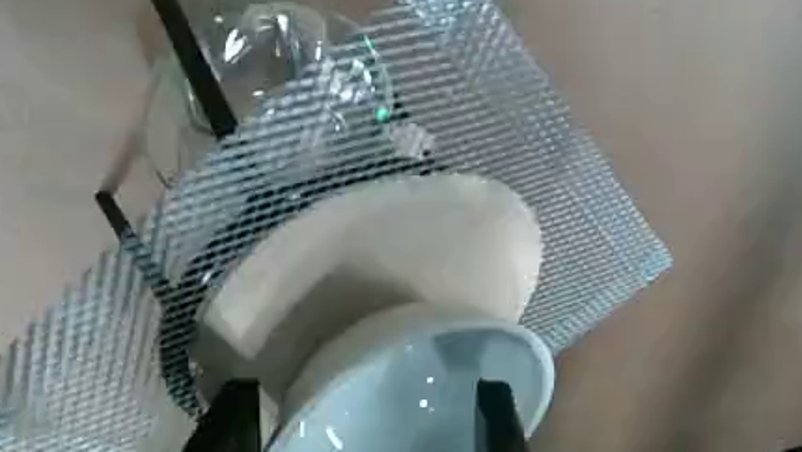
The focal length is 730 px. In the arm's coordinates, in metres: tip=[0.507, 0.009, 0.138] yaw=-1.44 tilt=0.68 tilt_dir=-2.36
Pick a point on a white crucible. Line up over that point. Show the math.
White crucible: pixel (366, 417)
Where the gripper would land: (369, 413)
Error right in the image ≈ -0.003 m
Error up in the image ≈ 0.008 m
Image right, in the arm's axes = (cos(yaw), sin(yaw)) = (cos(-1.44), sin(-1.44)) = (0.130, -0.991)
Image up, in the arm's axes = (-sin(yaw), cos(yaw)) = (0.991, 0.130)
Move = error right * image right + error up * image up = -0.003 * (0.130, -0.991) + 0.008 * (0.991, 0.130) = (0.008, 0.004) m
Goal = tip + move = (0.507, 0.009) + (0.008, 0.004) = (0.515, 0.013) m
Distance to move = sqrt(0.008^2 + 0.004^2) = 0.009 m
Lined up before the move (within 0.02 m)? 0.009 < 0.02, so yes
